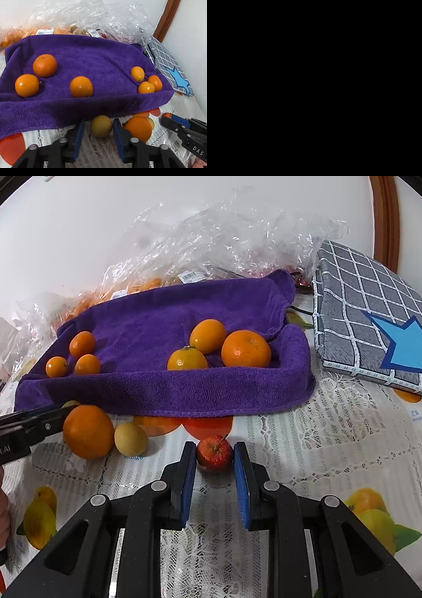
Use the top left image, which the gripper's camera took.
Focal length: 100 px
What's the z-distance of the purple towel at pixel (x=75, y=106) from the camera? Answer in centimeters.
About 10.1 centimeters.
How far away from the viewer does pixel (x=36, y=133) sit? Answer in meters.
Roughly 0.092 meters.
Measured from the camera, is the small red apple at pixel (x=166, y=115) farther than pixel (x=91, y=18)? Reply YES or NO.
NO
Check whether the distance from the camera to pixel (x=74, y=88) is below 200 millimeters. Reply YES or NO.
YES
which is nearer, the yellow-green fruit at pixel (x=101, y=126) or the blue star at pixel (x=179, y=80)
Going with the yellow-green fruit.
